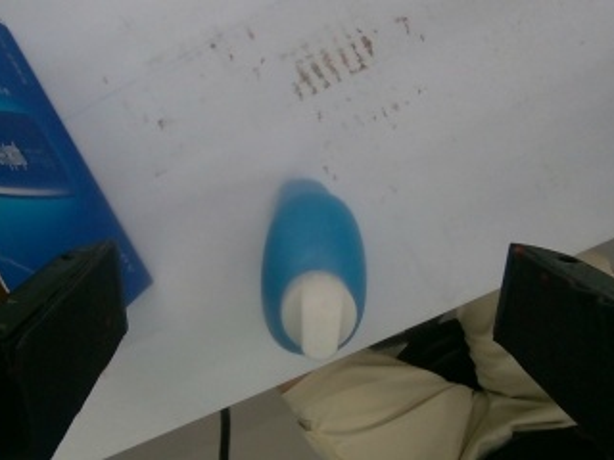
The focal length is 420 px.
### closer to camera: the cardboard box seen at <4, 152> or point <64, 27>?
The cardboard box seen at <4, 152>.

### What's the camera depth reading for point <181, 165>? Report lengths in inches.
13.8 inches.

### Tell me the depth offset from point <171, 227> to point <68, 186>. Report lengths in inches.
-2.6 inches.

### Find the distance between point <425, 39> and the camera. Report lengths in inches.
13.9 inches.

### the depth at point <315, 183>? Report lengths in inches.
14.4 inches.

